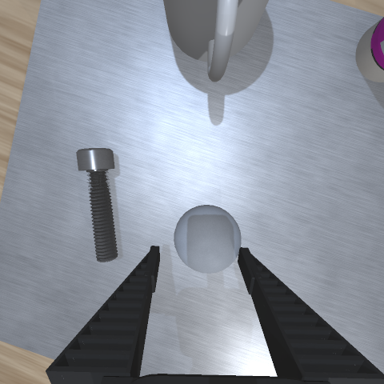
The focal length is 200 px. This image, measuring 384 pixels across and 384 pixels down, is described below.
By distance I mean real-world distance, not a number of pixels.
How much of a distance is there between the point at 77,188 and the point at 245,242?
0.585ft

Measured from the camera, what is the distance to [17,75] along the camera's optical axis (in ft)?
0.605

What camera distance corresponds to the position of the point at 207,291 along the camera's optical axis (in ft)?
0.686

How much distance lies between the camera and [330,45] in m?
0.181

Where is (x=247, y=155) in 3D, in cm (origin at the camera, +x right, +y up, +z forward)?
(5.2, 3.5, 19.2)

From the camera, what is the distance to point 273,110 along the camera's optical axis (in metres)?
0.187

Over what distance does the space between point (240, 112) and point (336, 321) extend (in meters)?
0.231

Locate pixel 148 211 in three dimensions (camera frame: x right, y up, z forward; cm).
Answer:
(-4.4, -2.0, 19.9)

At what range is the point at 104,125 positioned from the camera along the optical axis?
189 mm

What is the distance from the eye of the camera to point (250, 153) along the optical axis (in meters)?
0.192

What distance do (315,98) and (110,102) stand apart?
18.9cm

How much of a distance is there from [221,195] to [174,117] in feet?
0.286

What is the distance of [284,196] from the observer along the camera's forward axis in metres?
0.197

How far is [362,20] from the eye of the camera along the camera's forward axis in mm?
179

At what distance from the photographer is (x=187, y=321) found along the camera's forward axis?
21.3 centimetres

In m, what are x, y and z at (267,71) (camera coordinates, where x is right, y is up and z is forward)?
(0.067, 0.108, 0.183)

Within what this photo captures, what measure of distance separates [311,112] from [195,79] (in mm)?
110
